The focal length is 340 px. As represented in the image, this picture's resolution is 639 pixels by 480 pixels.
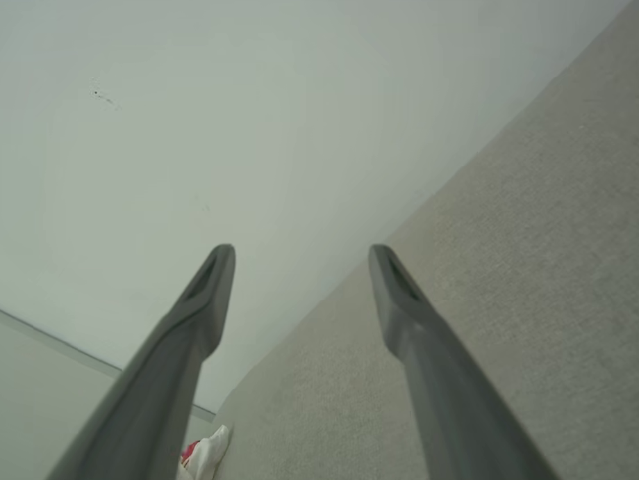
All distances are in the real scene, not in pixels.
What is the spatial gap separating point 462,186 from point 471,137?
214 mm

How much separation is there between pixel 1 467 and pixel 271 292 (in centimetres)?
83.8

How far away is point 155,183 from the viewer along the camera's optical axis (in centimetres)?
64.9

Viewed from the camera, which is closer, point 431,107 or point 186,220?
point 431,107

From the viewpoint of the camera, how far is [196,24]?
0.49 m

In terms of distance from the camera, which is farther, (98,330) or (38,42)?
(98,330)

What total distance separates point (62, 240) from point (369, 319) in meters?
0.77

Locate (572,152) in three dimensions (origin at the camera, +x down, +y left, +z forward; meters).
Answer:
(-0.068, -0.196, 0.267)

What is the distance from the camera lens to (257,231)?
2.250 ft

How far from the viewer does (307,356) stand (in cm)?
46.2

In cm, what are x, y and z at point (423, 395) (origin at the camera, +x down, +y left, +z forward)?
(3.2, -2.1, 7.1)

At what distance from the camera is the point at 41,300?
2.934ft

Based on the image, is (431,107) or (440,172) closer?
(431,107)

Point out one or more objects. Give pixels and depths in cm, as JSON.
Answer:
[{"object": "garment", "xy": [204, 456], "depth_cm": 50.8}]

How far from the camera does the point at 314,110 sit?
54.7 centimetres

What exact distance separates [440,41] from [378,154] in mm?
183

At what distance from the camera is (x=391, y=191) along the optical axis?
611 millimetres

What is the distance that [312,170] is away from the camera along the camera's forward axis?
0.60 meters
